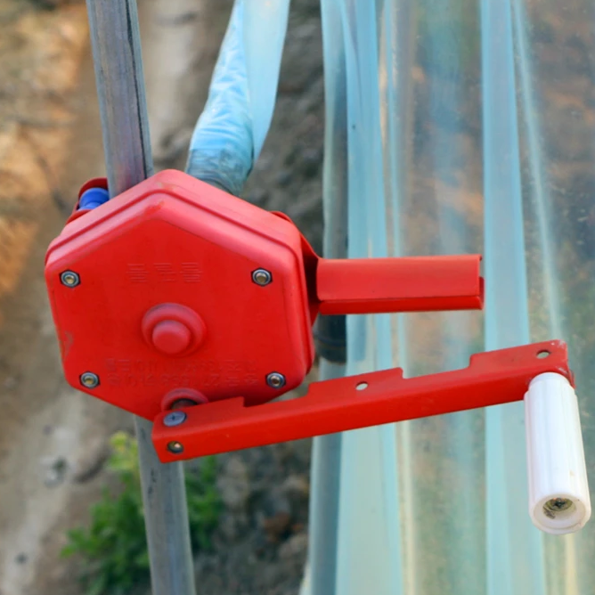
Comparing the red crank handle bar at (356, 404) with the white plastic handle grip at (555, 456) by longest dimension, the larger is the red crank handle bar.
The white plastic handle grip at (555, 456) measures 3 cm across.
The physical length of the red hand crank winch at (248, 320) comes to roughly 32 cm.
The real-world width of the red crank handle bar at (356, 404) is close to 3 cm.
